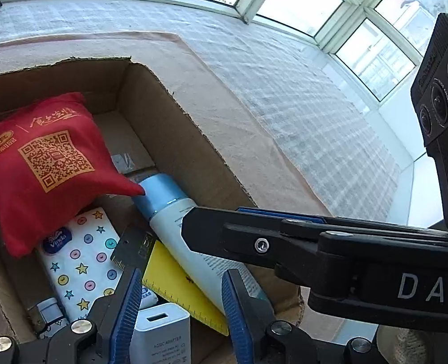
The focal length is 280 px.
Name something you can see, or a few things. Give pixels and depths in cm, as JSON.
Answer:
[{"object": "red bag", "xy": [38, 166], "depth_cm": 12.8}, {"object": "yellow ruler", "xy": [181, 282], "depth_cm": 17.7}, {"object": "cardboard box", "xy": [181, 112], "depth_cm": 22.0}, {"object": "white charger", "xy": [161, 349], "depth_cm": 12.7}, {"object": "bottle", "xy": [169, 222], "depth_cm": 18.9}]

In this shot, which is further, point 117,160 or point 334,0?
point 334,0

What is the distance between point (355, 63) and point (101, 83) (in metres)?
1.471

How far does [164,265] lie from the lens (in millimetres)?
176

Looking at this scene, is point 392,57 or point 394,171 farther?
point 392,57

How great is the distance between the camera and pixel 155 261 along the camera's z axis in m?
0.173

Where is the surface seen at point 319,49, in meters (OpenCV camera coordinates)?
(0.507, -0.676, 1.244)

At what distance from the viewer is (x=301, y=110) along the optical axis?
1.789 ft

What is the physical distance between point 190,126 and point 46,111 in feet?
0.372

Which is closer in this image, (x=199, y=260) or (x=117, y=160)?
(x=199, y=260)

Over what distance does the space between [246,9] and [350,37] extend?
0.828 metres

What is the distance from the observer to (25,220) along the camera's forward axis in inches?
4.59

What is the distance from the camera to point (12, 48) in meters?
0.242

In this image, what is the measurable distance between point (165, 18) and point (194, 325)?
565 mm

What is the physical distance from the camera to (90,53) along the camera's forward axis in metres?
0.306

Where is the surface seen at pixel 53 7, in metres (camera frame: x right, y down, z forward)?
(-0.282, -0.319, 0.343)

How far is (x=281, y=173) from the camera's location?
0.362m

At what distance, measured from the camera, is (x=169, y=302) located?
0.514 ft
